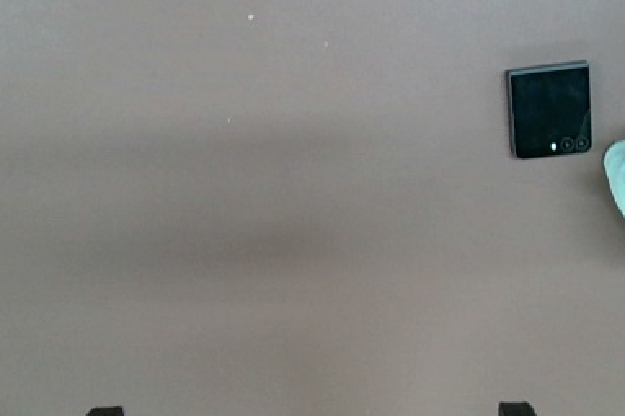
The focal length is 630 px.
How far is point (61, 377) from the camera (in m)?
0.67
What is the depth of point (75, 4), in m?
0.57
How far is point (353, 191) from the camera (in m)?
0.60
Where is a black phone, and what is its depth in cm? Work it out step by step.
Position in the image: (549, 95)
Edges: (546, 66), (552, 156)
Span in pixels = √((552 - 546)² + (156 - 66)²) = 90 px
True span ≈ 8.1 cm
Distance from the camera = focal length × true span / span in pixels = 630 × 8.1 / 90 = 56.7 cm
